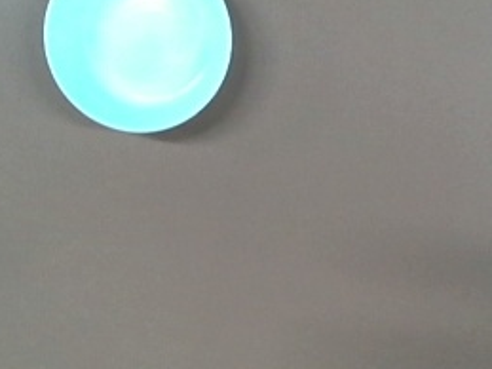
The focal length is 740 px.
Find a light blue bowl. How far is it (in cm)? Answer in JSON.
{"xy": [135, 14], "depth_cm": 49.9}
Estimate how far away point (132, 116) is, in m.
0.50
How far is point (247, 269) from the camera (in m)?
0.54
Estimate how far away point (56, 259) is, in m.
0.53
